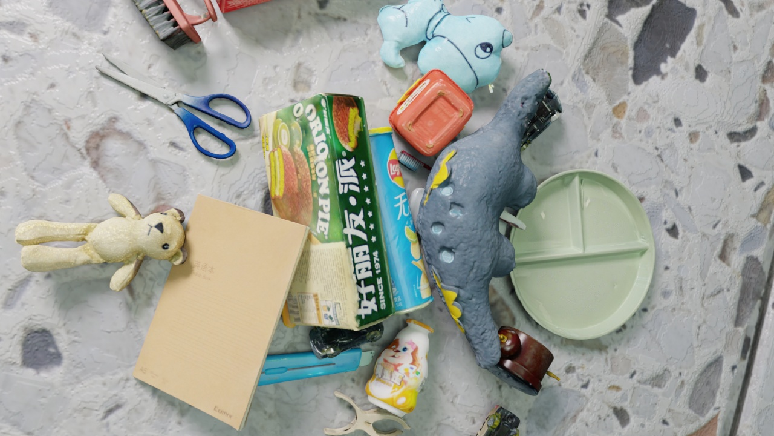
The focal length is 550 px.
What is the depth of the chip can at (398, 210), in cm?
65.0
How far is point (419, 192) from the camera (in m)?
0.69
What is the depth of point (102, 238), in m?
0.53
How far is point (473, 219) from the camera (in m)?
0.60
